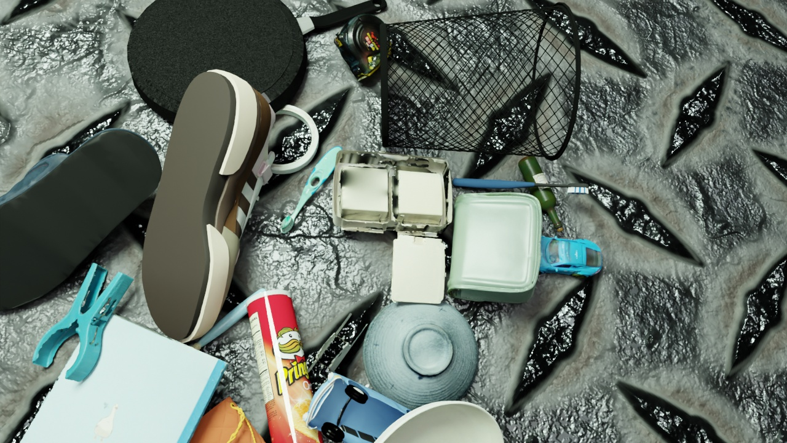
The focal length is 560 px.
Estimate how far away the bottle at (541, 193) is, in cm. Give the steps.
Opposite edges: (525, 157), (560, 232)
Physical span across the view ≈ 10.7 cm
Span in pixels = √((560 - 525)² + (232 - 157)²) = 83 px
Distance = focal length · physical span / span in pixels = 560 · 10.7 / 83 = 72.2 cm
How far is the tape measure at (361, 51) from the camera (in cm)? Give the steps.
Opposite edges: (359, 14), (359, 81)
Physical span across the view ≈ 8.8 cm
Span in pixels = 81 - 14 = 67 px
Distance = focal length · physical span / span in pixels = 560 · 8.8 / 67 = 73.6 cm
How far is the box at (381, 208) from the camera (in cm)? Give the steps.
Opposite edges: (394, 154), (394, 302)
Physical span across the view ≈ 17.7 cm
Span in pixels = 302 - 154 = 148 px
Distance = focal length · physical span / span in pixels = 560 · 17.7 / 148 = 67.0 cm
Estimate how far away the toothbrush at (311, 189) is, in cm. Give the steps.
Opposite edges: (341, 147), (280, 230)
Physical span across the view ≈ 12.8 cm
Span in pixels = √((341 - 280)² + (230 - 147)²) = 103 px
Distance = focal length · physical span / span in pixels = 560 · 12.8 / 103 = 69.6 cm
